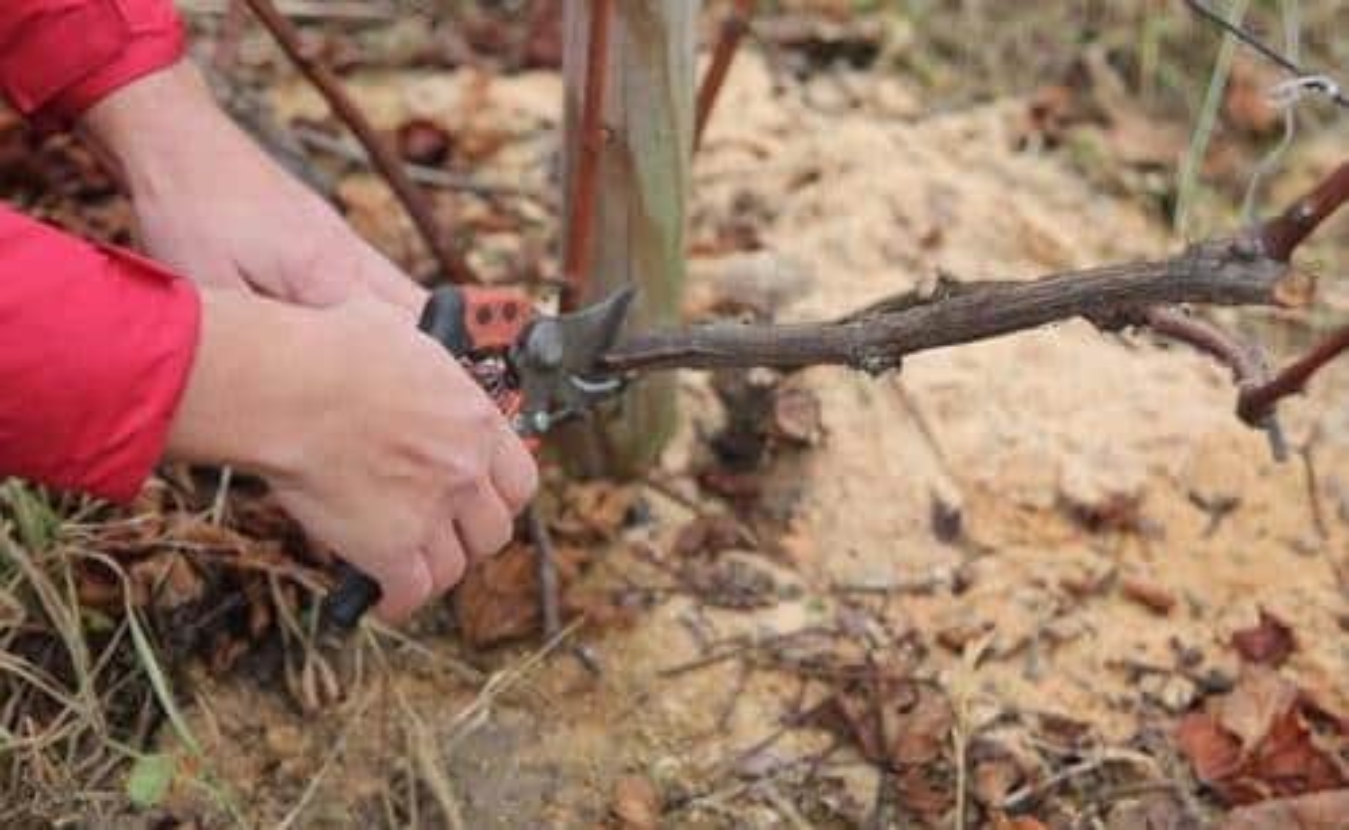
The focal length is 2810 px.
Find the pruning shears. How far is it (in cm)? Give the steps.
Pixel: (509, 377)
Opposite edges: (325, 615), (625, 287)
Size in the image = sqrt((625 - 325)**2 + (615 - 287)**2) = 445 px
True size ~ 18.7 cm
Depth = focal length * true size / size in the image = 2810 * 18.7 / 445 = 118.1 cm
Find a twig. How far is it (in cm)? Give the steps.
Pixel: (966, 317)
Opposite edges: (609, 366), (1285, 269)
Size in the image = sqrt((1285 - 609)**2 + (366 - 269)**2) = 683 px
True size ~ 25.9 cm
Depth = focal length * true size / size in the image = 2810 * 25.9 / 683 = 106.6 cm
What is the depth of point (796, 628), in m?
1.309
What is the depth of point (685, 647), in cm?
130.2
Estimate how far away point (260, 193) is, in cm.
119.5
